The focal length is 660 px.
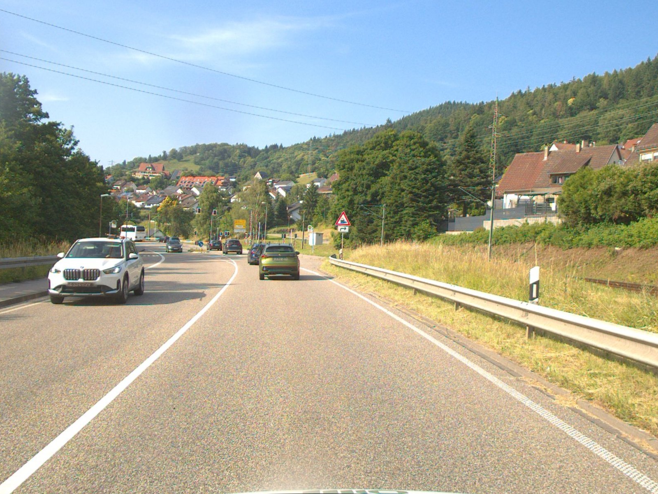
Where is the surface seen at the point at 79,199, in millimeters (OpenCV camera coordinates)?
(-23940, -4298, 63325)

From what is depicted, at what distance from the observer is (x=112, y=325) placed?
12297mm

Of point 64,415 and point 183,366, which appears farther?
point 183,366

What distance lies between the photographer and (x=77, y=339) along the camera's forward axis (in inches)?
417

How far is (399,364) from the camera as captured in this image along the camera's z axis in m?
8.56

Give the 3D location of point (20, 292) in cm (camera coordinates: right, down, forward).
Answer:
(-841, 119, 1801)

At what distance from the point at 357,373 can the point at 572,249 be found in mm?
53622

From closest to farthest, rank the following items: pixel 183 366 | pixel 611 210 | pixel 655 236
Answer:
pixel 183 366 < pixel 655 236 < pixel 611 210

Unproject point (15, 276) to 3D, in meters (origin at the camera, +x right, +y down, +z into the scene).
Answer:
(-10.06, 0.89, 21.19)

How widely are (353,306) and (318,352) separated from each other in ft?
22.8

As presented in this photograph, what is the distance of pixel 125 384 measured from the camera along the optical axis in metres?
7.18

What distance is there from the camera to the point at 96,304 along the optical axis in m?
16.6

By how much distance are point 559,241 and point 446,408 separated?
57.7 meters

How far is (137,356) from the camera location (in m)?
8.94

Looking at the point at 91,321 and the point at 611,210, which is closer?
the point at 91,321

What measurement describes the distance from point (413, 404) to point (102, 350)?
5091mm

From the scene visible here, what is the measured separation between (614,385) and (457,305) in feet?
23.4

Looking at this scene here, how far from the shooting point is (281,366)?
845 cm

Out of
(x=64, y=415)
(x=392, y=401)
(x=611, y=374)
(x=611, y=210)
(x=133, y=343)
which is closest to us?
(x=64, y=415)

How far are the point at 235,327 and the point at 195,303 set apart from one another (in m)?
5.01

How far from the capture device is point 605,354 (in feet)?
25.7

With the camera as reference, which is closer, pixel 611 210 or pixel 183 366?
pixel 183 366

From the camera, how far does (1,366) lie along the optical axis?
8.09m
